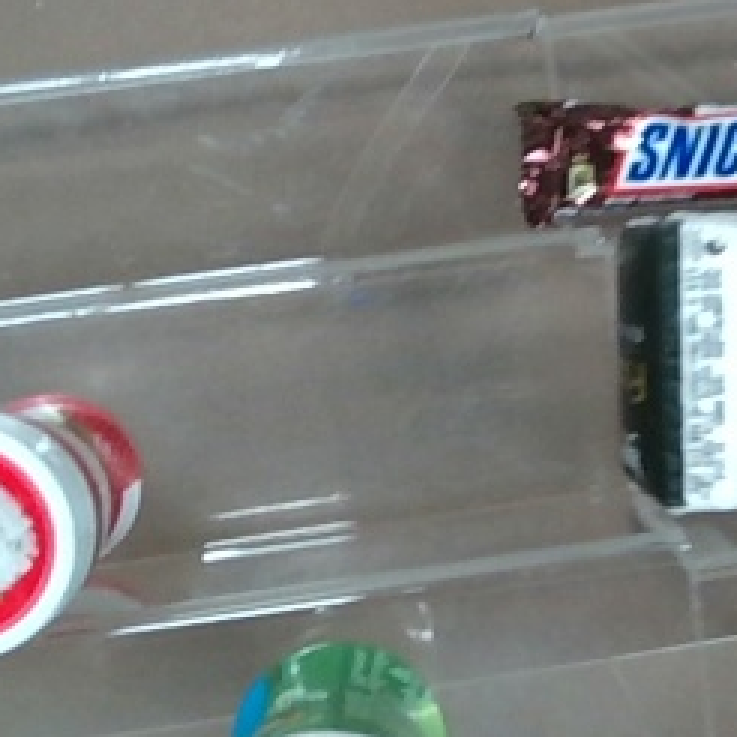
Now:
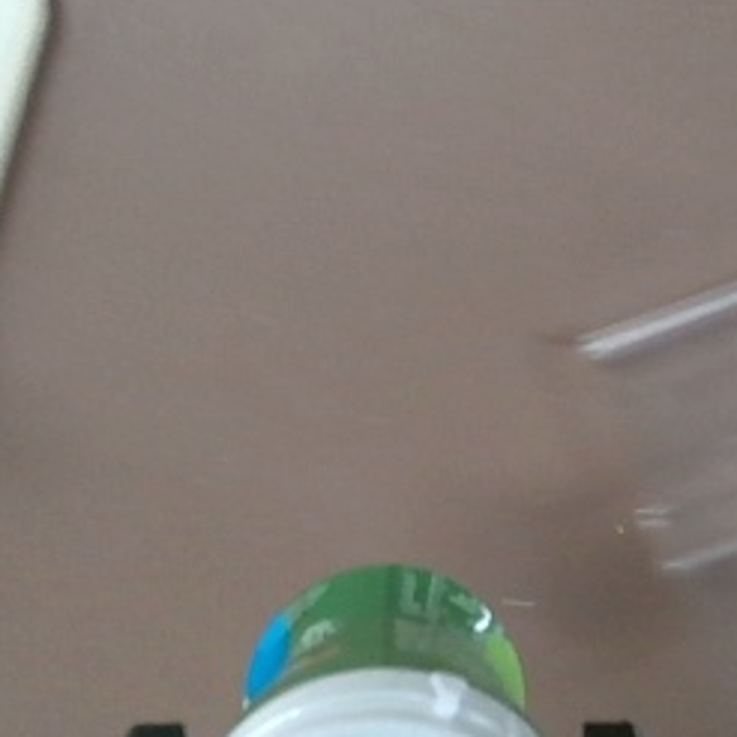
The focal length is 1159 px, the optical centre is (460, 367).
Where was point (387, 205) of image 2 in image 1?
out of view
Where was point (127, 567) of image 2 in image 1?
out of view
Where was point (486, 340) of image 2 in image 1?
out of view
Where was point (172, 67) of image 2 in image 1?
out of view
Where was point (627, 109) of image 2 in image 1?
out of view
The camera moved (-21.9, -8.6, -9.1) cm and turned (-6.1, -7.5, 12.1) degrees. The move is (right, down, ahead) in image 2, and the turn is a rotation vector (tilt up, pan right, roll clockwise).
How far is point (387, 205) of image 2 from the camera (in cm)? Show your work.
In image 1: out of view, so can't triangulate
Depth by eye ~ 50.8 cm
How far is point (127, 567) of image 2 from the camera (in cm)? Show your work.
In image 1: out of view, so can't triangulate
Depth by eye ~ 53.9 cm
